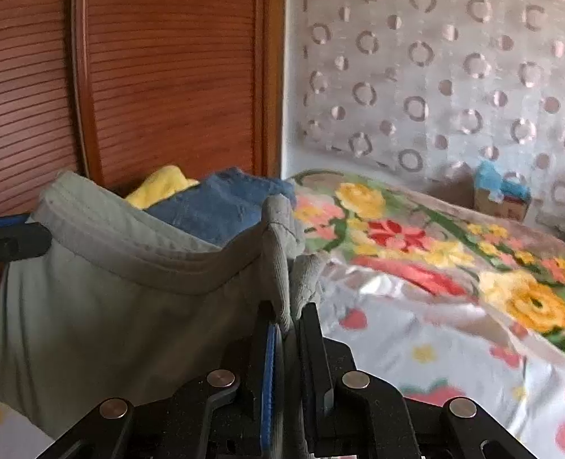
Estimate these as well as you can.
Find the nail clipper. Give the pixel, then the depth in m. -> no nail clipper in view
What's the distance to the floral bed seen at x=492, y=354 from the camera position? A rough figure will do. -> about 0.33 metres
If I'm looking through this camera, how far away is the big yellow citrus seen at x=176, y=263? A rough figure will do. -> no big yellow citrus in this image
